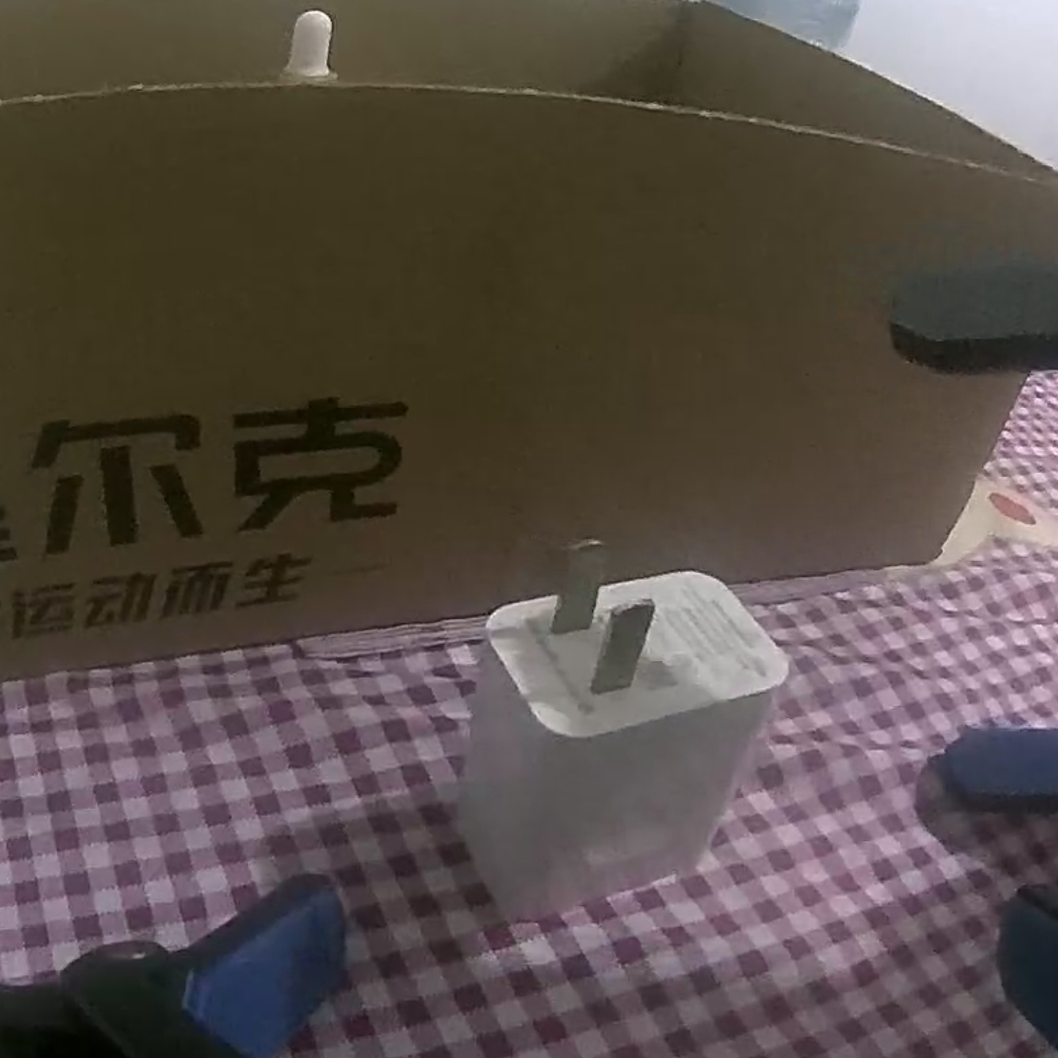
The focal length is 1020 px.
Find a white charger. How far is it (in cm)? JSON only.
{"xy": [614, 737], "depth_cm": 14.1}
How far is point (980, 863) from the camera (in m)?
0.196
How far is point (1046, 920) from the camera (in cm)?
11.8
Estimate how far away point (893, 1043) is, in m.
0.161
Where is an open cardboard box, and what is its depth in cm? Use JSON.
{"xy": [390, 275], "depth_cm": 15.0}
